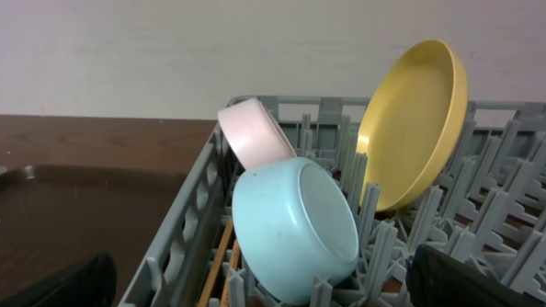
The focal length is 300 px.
To reach the yellow plate @ (416, 110), the hand has to go right.
The camera is separated from the yellow plate @ (416, 110) by 31.6 cm.
